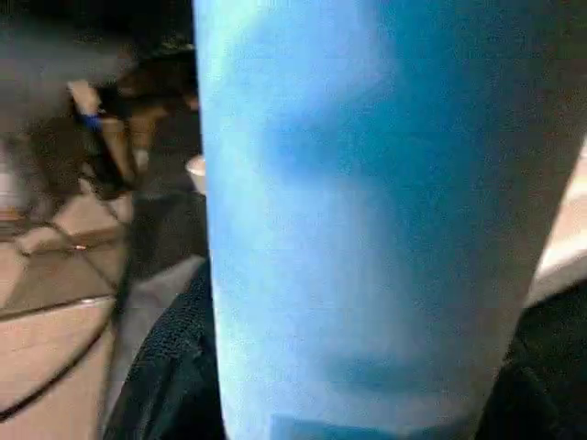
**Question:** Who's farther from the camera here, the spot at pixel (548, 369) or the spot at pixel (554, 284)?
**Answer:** The spot at pixel (554, 284).

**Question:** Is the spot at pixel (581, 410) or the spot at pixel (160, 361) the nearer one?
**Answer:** The spot at pixel (160, 361).

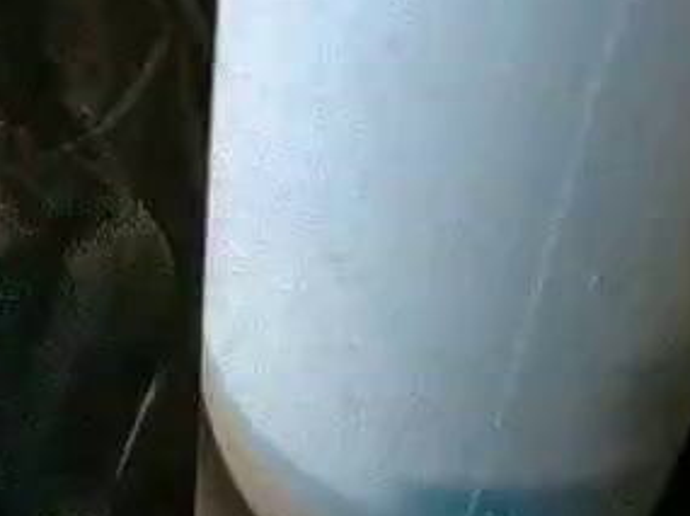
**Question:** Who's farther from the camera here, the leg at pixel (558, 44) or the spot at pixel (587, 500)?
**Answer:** The spot at pixel (587, 500).

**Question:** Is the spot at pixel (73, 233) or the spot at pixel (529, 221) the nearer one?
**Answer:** The spot at pixel (529, 221).

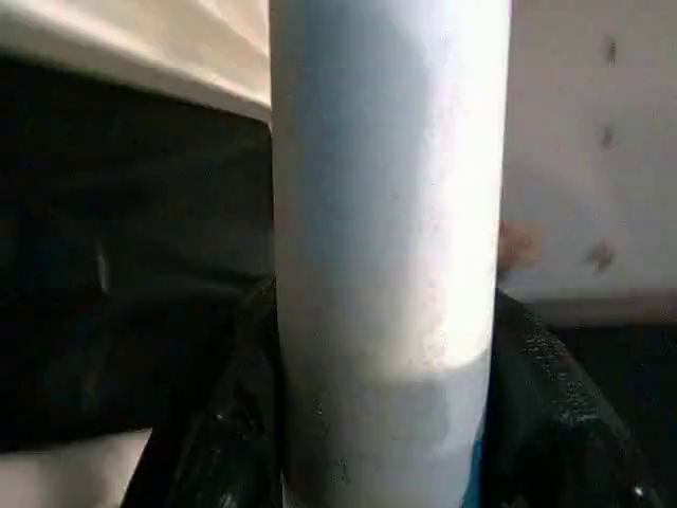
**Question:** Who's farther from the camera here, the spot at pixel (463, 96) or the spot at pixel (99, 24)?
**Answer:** The spot at pixel (99, 24).

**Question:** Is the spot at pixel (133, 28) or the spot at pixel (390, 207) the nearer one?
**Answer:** The spot at pixel (390, 207).

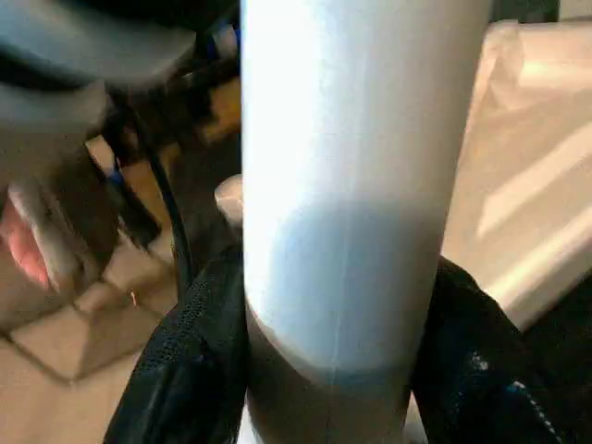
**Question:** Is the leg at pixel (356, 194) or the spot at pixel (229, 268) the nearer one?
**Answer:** The leg at pixel (356, 194).

